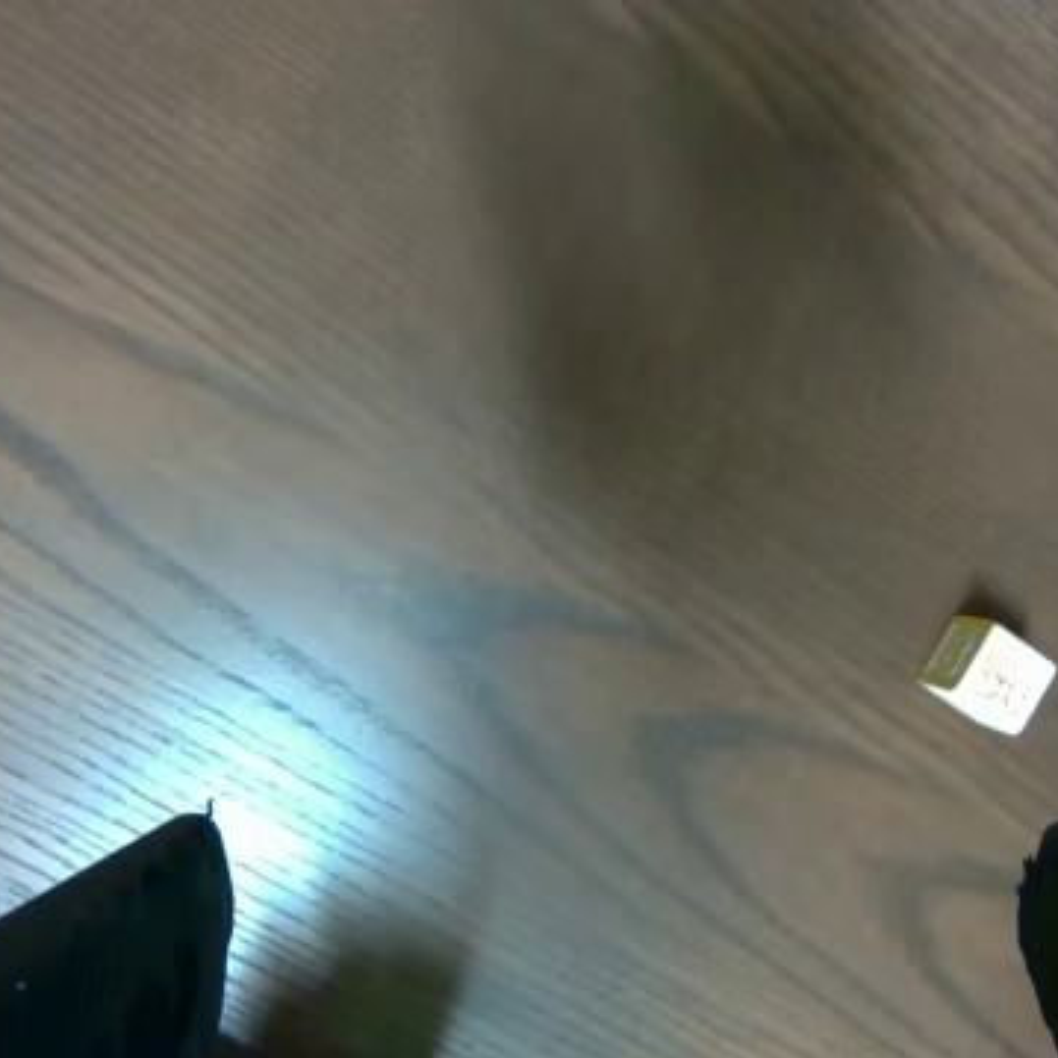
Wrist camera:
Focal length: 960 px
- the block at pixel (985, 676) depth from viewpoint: 13.4 inches.
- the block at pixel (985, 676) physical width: 1.5 inches.
